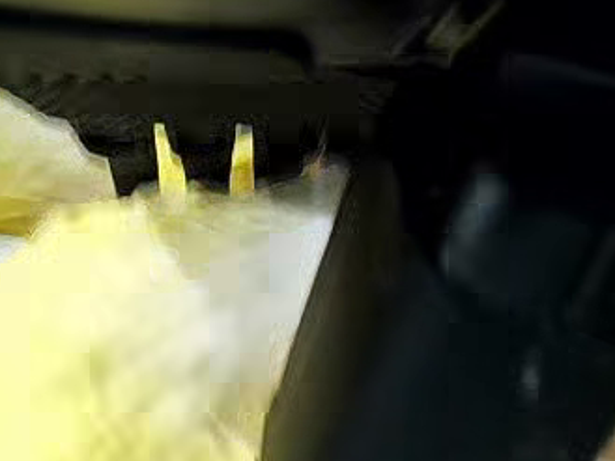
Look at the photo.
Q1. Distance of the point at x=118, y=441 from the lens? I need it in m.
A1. Approximately 0.099 metres.

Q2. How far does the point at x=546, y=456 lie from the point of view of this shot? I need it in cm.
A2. About 5.4 centimetres.

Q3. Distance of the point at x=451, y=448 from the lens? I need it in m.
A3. It's roughly 0.056 metres from the lens.

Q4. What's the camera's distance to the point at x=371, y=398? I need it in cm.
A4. Around 5.6 centimetres.

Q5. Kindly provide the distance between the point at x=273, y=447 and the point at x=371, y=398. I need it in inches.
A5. They're about 0.7 inches apart.

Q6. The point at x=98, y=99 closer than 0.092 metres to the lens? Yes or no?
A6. yes

